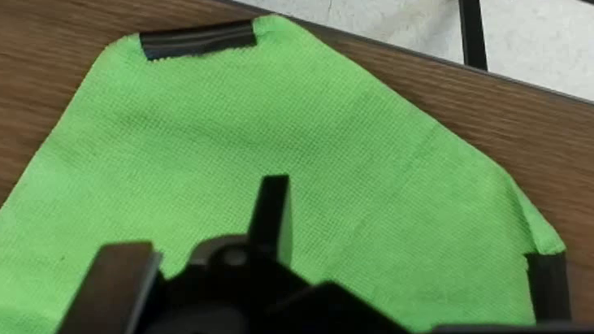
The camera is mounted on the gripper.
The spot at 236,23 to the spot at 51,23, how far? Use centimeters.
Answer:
7.9
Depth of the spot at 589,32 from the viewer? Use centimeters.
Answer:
94.9
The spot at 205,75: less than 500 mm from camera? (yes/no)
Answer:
Yes.
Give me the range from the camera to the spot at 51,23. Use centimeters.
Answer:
26.6
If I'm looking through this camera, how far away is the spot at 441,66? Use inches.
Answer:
10.6
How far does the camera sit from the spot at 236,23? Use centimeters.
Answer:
26.1
